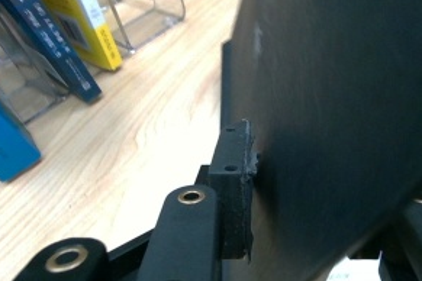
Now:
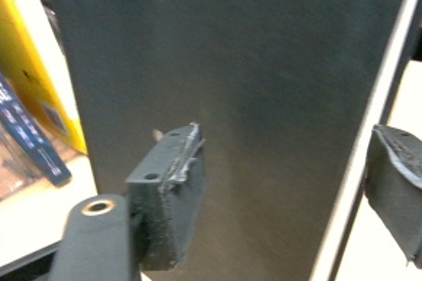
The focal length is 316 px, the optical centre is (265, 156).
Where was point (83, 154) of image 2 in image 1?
[108, 71]
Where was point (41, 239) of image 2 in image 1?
[85, 153]
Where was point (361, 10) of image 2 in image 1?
moved
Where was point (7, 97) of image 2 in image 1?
out of view
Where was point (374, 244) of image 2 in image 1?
out of view
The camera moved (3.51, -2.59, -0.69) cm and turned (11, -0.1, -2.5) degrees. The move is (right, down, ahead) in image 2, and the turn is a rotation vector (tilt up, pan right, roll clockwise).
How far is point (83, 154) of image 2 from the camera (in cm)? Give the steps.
Match in image 1: (108, 71)
Lens distortion: small
With the camera's turn undone = (108, 71) rotated by (-11, 0.1, 2.5) degrees = (116, 127)
Disparity in x = 116 - 83 = 33 px
Pixels from centre = 116 - 265 = -149 px
Depth = (focal length * move right - pixels from centre * move ahead) / disparity = (316 * 3.51 - (-149) * (-0.69)) / 33 = (1109.16 - 102.81) / 33 = 1006.35 / 33 = 30.5 cm
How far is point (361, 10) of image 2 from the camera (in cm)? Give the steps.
Match in image 1: it moved, so can't triangulate
Estimated depth ~ 8.2 cm
